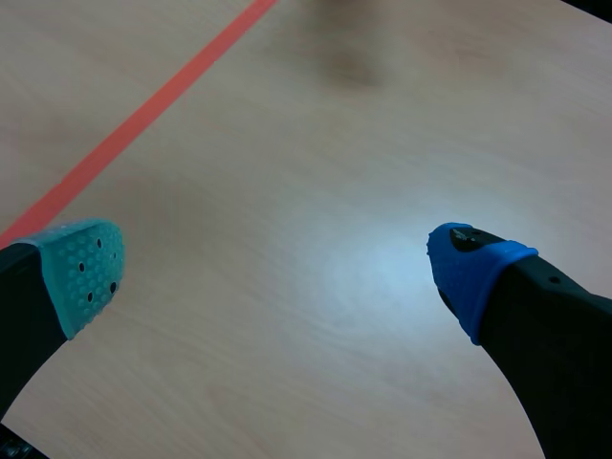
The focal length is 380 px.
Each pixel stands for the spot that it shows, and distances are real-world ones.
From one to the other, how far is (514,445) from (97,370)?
12.26 inches

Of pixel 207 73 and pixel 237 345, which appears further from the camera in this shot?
pixel 207 73

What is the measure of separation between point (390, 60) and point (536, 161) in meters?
0.19

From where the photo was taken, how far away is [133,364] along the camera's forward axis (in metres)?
0.26

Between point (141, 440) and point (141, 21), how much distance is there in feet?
1.28

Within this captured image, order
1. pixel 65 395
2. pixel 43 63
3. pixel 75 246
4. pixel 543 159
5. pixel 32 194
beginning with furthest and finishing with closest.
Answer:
pixel 543 159 > pixel 43 63 > pixel 32 194 > pixel 65 395 > pixel 75 246

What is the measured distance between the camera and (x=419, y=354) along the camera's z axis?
0.966 feet

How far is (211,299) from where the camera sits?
0.946 feet

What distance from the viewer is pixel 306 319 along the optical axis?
11.52 inches

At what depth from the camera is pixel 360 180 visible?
1.138 feet

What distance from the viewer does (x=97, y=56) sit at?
36.1 centimetres

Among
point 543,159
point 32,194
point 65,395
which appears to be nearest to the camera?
point 65,395

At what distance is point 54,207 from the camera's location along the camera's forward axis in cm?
29.7

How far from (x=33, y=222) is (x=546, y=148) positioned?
1.589ft

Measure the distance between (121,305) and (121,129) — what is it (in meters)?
0.16

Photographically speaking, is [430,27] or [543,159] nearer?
[543,159]

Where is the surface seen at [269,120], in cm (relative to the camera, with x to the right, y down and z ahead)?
(-4.1, -10.3, 35.9)

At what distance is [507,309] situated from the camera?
85mm

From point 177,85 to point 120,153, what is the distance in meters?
0.09

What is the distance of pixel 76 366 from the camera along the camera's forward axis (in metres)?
0.26

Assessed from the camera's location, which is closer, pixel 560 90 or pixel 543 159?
pixel 543 159

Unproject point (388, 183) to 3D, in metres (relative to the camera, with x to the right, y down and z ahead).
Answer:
(0.072, -0.042, 0.350)

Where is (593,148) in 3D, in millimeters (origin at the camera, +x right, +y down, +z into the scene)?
(305, -86, 400)
